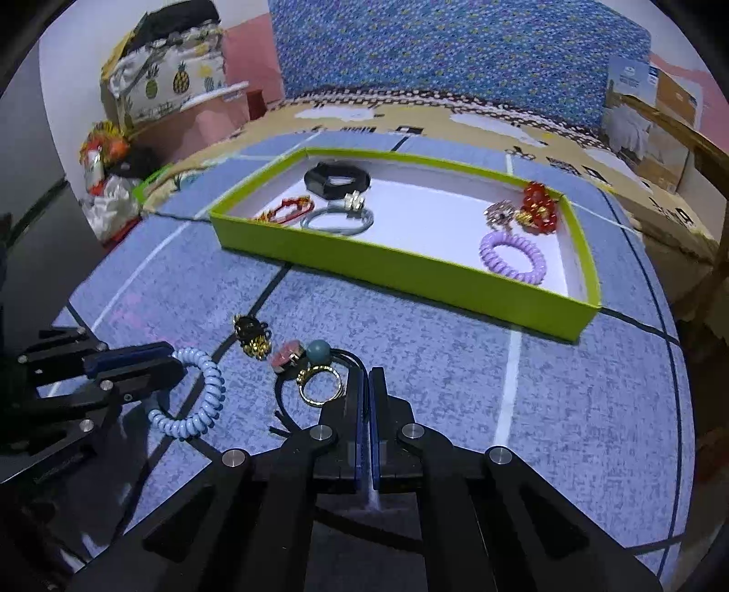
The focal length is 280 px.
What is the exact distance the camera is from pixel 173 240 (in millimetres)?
233

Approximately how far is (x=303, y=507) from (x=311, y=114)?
1.086m

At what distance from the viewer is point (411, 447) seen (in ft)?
0.235

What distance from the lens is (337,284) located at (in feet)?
0.578

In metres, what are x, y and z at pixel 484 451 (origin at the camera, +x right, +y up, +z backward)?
(0.055, -0.066, -0.106)

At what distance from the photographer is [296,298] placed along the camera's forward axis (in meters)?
0.171

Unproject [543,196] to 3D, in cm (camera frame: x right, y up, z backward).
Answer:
(16.5, 10.0, -20.3)

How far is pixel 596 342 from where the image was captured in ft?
0.439

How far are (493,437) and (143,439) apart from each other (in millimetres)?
184

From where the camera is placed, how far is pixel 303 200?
0.241 meters

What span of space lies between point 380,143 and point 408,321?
317 mm

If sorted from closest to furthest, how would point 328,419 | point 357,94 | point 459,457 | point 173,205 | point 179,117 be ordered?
point 459,457 < point 328,419 < point 173,205 < point 179,117 < point 357,94

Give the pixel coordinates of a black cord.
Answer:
[351, 360]

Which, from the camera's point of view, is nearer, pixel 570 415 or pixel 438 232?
pixel 570 415

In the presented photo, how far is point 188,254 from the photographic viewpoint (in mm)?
214

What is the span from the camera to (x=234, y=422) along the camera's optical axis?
0.394 feet

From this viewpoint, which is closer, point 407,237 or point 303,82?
point 407,237

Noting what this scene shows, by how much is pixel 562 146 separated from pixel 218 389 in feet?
3.552
